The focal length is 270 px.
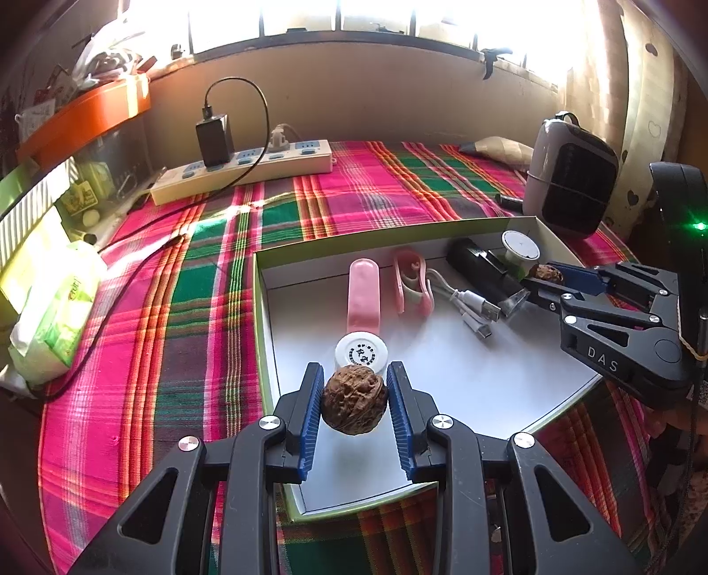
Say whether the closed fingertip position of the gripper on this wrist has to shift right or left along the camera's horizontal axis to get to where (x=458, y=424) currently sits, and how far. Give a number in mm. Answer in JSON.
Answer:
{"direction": "right", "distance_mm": 33}

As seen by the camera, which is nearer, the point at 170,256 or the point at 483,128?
the point at 170,256

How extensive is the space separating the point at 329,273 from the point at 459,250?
0.316 feet

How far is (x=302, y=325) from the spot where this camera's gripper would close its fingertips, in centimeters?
5.0

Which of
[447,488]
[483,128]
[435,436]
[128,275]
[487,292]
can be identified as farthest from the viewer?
[483,128]

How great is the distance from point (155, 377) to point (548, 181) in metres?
0.38

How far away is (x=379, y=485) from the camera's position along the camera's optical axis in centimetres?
10.6

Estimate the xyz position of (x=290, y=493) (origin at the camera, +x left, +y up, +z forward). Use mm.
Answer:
(23, -69, 78)

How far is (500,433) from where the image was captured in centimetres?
12.1

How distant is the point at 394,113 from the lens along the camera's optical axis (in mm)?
435

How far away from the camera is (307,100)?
1.294ft

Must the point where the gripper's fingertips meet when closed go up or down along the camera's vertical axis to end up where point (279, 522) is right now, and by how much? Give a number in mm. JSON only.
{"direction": "down", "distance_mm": 69}

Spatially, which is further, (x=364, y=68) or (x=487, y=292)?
(x=364, y=68)

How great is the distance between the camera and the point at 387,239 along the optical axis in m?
0.18

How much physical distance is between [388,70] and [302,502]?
0.59 metres

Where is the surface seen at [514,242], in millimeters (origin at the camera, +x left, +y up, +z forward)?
(-121, 44, 176)

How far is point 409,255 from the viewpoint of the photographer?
0.18 m

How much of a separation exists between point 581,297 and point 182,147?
2.017 ft

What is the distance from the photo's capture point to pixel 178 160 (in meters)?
0.40

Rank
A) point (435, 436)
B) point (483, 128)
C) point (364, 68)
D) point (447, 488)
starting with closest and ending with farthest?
point (447, 488) < point (435, 436) < point (364, 68) < point (483, 128)

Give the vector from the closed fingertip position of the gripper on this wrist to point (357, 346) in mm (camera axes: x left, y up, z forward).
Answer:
(-2, 12, 4)

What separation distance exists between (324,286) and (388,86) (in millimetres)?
452

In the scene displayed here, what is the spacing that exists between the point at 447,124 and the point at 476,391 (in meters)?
0.54

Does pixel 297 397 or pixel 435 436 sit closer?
pixel 435 436

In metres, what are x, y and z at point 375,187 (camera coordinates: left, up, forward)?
(-0.025, 0.130, 0.294)

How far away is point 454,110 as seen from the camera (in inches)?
17.02

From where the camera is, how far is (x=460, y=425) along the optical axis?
2.94 inches
